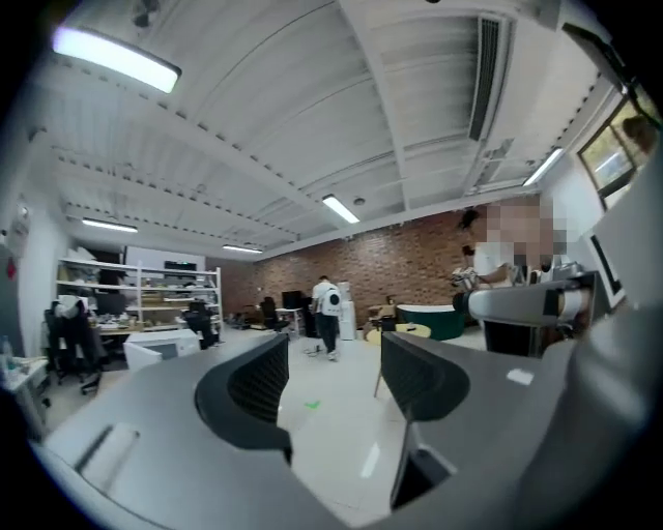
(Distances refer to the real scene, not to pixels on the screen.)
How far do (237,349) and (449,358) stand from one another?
0.282ft

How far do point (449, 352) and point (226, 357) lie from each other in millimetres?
89

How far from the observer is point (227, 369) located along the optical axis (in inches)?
1.72

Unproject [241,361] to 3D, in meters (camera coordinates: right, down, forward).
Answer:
(-0.035, 0.040, 0.050)

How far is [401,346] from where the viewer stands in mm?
66

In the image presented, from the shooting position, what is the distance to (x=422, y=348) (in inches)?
2.24

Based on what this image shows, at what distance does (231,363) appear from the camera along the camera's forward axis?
46 millimetres

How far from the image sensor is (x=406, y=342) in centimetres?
6.6

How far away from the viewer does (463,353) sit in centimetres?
4.6

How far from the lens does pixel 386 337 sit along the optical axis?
0.079 meters

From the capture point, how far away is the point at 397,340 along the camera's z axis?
0.072 meters

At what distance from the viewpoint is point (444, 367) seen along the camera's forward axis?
0.043m

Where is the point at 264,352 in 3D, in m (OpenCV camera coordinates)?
(-0.031, 0.043, 0.062)

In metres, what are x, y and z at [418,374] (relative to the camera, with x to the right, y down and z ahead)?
(0.037, 0.050, 0.053)
